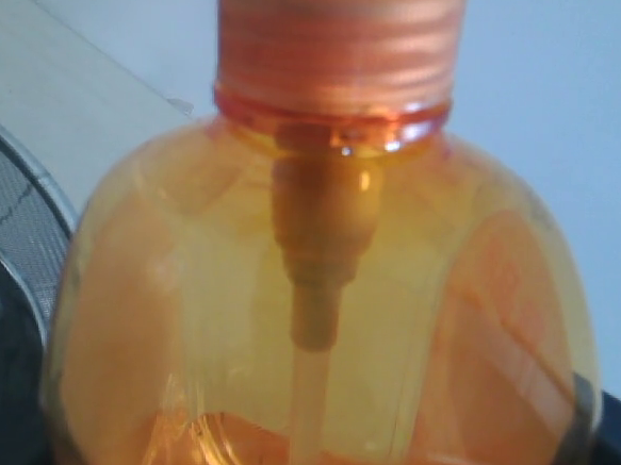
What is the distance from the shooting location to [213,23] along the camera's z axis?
0.39 metres

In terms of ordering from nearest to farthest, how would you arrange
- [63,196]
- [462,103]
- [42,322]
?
[42,322] → [63,196] → [462,103]

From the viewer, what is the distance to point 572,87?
0.36m

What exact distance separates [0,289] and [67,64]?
10.56 inches

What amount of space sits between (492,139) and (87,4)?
32.2 cm

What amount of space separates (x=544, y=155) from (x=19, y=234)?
0.35 metres

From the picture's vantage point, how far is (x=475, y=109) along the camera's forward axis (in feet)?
1.25

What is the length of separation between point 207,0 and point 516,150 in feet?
0.83

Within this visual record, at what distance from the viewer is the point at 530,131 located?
38.2 cm

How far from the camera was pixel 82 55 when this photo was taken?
39.7 centimetres

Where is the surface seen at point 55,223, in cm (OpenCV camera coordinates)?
(-9.0, -0.3, 18.8)

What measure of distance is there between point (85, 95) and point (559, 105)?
335mm

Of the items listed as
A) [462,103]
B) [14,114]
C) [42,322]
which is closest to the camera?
[42,322]

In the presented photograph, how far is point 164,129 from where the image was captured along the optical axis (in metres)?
0.40

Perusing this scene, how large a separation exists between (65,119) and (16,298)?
0.696 ft

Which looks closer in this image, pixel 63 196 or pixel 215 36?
pixel 63 196

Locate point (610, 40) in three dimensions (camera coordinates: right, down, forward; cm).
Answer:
(19.5, -12.5, 33.8)

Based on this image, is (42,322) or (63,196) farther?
(63,196)

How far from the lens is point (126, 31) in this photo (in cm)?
40.0

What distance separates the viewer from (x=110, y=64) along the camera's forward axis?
0.41 m

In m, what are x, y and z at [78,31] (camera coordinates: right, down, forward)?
(-0.182, -0.158, 0.408)

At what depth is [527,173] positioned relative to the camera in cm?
40.1

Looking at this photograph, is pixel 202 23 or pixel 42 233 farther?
pixel 202 23
